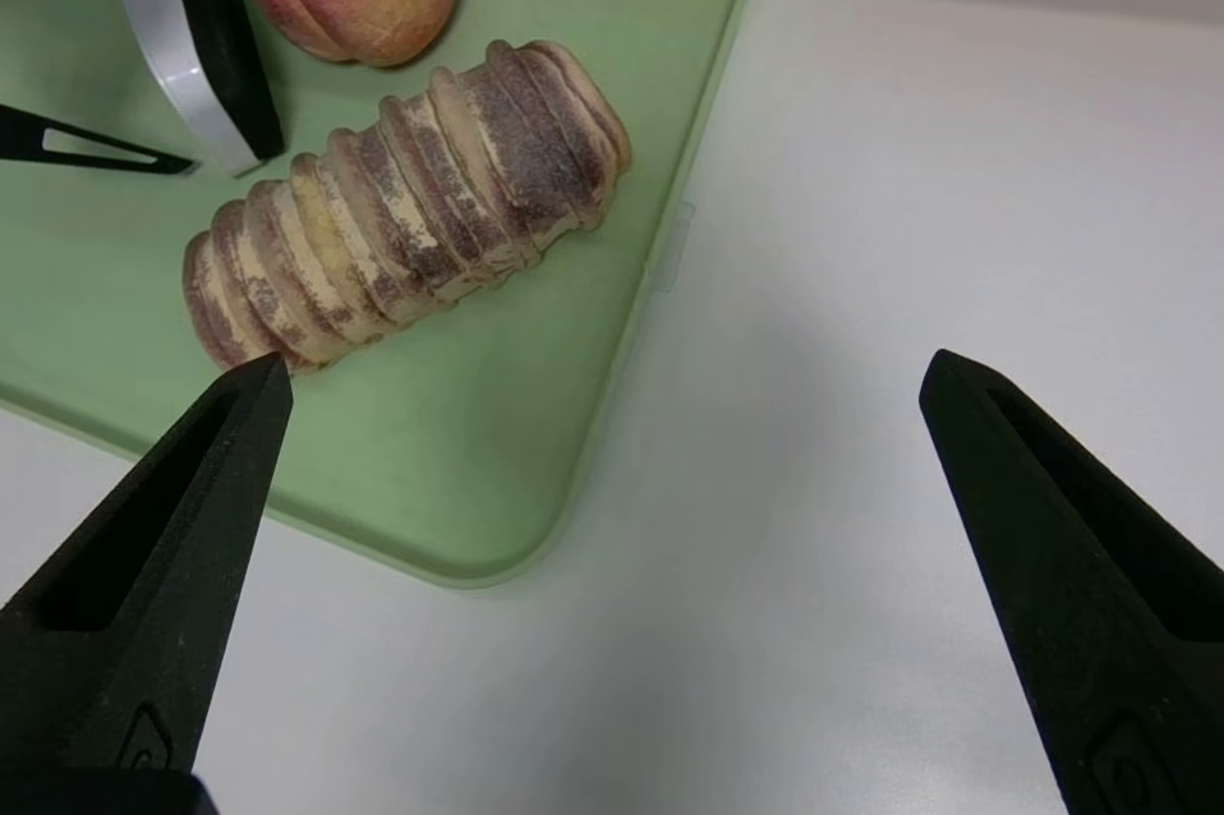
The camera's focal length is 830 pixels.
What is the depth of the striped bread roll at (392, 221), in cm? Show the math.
Physical size ≈ 14.8 cm
Opposite edges: (198, 337), (602, 96)
Size in the image = √((602 - 198)² + (337 - 96)²) = 470 px
Depth = focal length × physical size / size in the image = 830 × 14.8 / 470 = 26.1 cm
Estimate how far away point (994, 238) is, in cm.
24.2
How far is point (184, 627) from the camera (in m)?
0.084
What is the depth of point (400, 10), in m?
0.272
